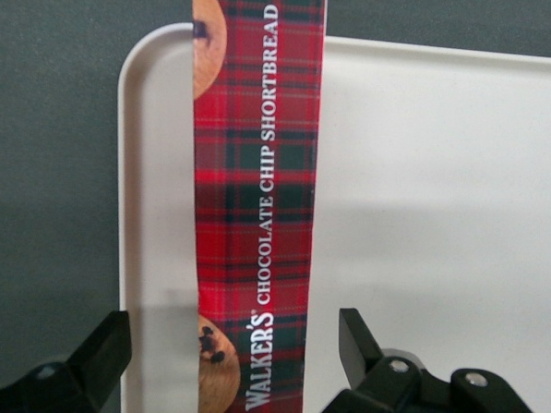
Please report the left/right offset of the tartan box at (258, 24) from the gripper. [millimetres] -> About 12 millimetres right.
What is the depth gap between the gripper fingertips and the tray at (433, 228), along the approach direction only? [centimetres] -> Roughly 5.5 centimetres.
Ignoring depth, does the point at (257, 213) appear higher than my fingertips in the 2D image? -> Yes.
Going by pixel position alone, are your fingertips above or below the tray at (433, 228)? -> The fingertips appear below the tray at (433, 228) in the shot.
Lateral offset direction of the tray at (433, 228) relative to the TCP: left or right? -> My answer: right.
